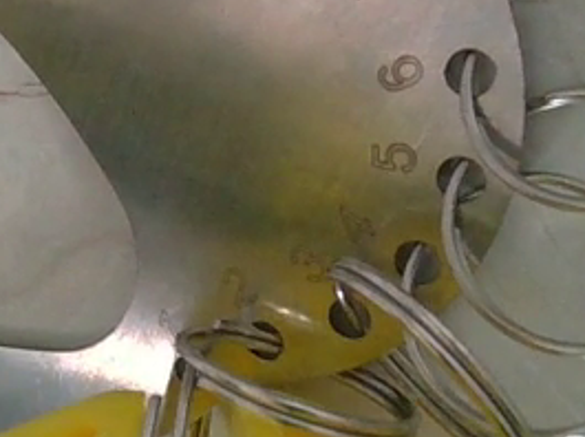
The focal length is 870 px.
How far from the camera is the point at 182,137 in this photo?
0.092 m

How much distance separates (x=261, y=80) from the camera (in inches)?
3.44

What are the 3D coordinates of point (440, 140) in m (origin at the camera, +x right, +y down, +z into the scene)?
(0.014, -0.007, 0.083)

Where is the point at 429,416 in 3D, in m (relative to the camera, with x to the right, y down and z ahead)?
(0.013, 0.019, 0.089)

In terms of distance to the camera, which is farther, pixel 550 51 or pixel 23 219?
pixel 23 219

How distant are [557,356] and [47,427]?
0.156 ft

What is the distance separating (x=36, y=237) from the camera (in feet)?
0.335

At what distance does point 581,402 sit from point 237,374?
0.032 m

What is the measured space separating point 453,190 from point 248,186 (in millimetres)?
21

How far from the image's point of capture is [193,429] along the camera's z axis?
0.096 m

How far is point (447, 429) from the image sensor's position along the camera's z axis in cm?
8.8

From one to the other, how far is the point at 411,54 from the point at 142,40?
0.029 m

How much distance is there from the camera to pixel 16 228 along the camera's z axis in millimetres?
103

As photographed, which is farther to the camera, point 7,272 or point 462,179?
point 7,272

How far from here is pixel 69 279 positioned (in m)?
0.102

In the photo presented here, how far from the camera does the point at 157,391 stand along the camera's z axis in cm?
10.0

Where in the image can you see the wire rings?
(583, 219)
